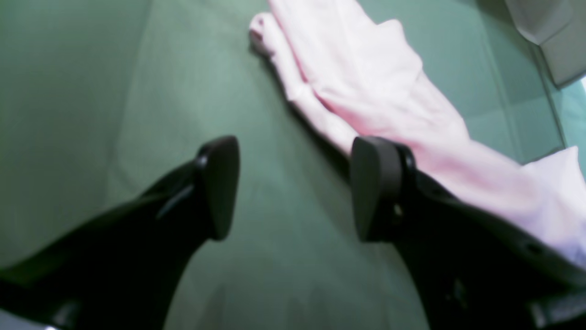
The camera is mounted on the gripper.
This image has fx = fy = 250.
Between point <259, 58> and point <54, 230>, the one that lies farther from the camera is point <259, 58>.
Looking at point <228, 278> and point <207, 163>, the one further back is point <228, 278>.
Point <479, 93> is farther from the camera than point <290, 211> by 0.160 meters.
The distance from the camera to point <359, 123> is 0.258 meters.
